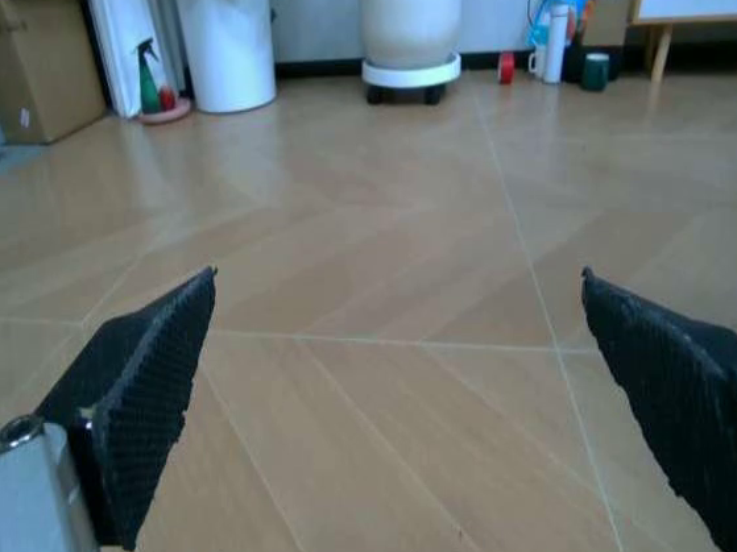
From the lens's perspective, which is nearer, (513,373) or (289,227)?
(513,373)

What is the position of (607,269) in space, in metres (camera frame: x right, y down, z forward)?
(0.422, -0.009, 0.765)

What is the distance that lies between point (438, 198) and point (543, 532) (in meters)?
0.670

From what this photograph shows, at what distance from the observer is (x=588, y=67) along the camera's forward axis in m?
1.592

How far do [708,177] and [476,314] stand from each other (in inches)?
28.80

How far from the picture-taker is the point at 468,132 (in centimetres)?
135.5

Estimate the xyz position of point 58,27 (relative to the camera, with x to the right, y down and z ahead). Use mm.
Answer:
(-1172, -706, 1546)

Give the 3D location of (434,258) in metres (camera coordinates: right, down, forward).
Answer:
(0.125, -0.025, 0.820)

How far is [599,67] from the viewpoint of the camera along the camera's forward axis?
5.152 ft

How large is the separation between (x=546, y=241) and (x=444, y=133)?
595mm

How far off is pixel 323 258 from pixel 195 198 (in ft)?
1.537

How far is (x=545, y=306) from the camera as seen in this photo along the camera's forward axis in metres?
0.699

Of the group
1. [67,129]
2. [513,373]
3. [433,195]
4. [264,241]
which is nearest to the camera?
[513,373]

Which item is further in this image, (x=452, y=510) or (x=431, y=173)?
(x=431, y=173)

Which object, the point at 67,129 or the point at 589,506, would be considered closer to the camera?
the point at 589,506

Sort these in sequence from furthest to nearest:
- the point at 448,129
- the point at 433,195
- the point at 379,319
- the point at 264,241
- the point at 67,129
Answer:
the point at 67,129 > the point at 448,129 > the point at 433,195 > the point at 264,241 > the point at 379,319

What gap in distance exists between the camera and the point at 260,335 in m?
0.683

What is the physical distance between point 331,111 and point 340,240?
858 mm

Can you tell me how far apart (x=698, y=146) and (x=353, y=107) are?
1.086 meters

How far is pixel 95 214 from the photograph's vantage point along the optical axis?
1.077 m

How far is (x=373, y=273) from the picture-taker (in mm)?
795

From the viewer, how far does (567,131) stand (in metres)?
1.306

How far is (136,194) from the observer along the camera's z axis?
114.9 centimetres
